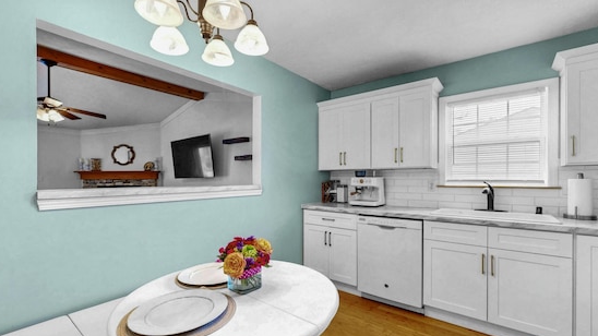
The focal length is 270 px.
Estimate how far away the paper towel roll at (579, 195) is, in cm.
219.7
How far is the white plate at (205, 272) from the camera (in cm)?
140.5
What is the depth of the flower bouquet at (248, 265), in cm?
121.1
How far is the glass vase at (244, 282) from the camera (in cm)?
121.4
